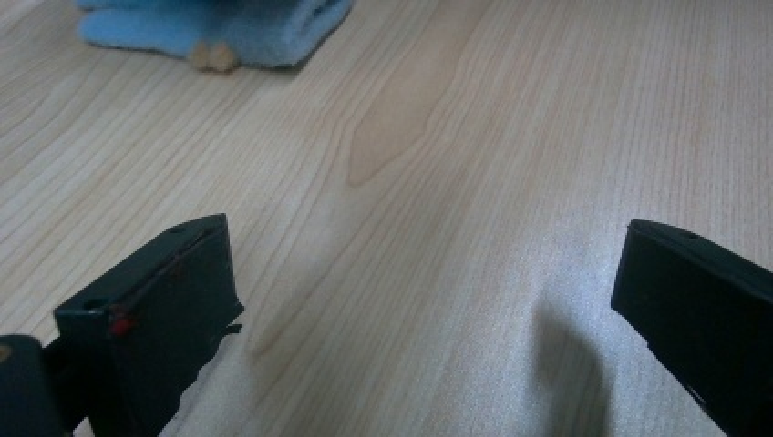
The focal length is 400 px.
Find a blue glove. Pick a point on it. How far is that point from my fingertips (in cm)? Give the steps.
Where the fingertips would meet: pixel (420, 245), depth: about 11.4 cm
Blue glove: pixel (228, 28), depth: about 15.2 cm
Ahead = object depth - fingertip depth = 15.2 - 11.4 = 3.8 cm
Right of the fingertips: about -7.1 cm
Down from the fingertips: about -8.1 cm
Straight-line distance = sqrt(ahead^2 + right^2 + down^2) = sqrt(3.8^2 + (-7.1)^2 + (-8.1)^2) = 11.4 cm
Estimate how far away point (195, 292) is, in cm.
7.4
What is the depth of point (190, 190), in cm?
13.0
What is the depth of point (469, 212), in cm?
12.5
